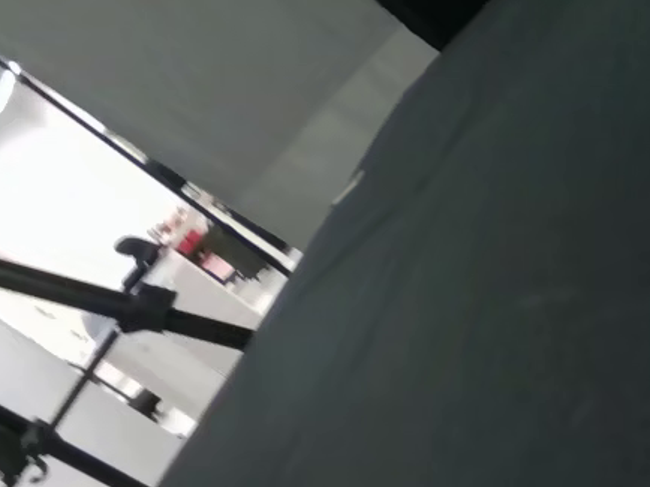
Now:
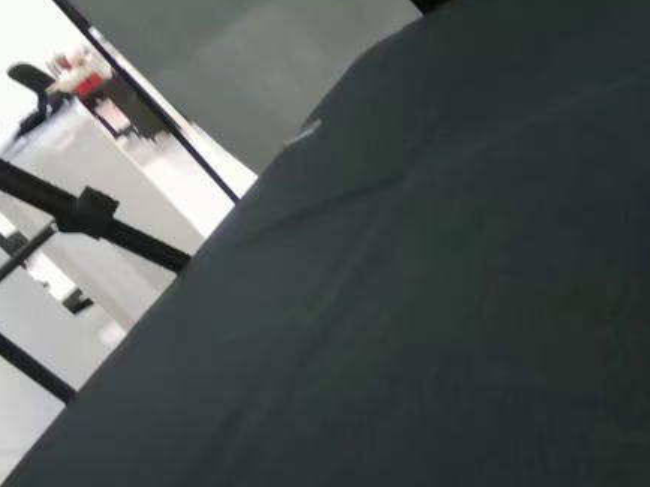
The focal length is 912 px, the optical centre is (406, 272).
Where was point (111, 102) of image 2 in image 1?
[215, 255]
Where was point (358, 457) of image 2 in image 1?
[405, 442]
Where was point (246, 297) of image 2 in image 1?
[301, 342]
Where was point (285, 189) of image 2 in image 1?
[334, 237]
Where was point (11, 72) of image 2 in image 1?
[118, 247]
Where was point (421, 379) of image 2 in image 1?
[463, 343]
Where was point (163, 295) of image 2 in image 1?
[232, 372]
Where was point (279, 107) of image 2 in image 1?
hidden
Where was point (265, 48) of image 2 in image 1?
[330, 153]
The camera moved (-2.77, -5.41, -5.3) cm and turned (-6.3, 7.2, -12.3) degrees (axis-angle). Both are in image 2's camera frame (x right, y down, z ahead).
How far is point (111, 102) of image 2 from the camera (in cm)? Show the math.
In image 1: (215, 255)
Lens distortion: small
Without the rotation = (215, 255) rotated by (6.3, -7.2, 12.3) degrees = (109, 97)
Shift in y = 97 - 102 = -5 px, too small to triangulate
Estimated depth ~ 649.5 cm
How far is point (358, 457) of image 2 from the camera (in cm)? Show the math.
In image 1: (405, 442)
Lens distortion: small
Without the rotation = (405, 442) rotated by (6.3, -7.2, 12.3) degrees = (266, 325)
Shift in y = 325 - 457 = -132 px
Pixels from centre = 325 - 272 = 53 px
Depth = (focal length * move down - pixels from centre * move ahead) / shift = (912 * (-5.41) - 53 * (-5.3)) / (-132) = (-4933.92 - (-280.9)) / (-132) = -4653.02 / (-132) = 35.3 cm
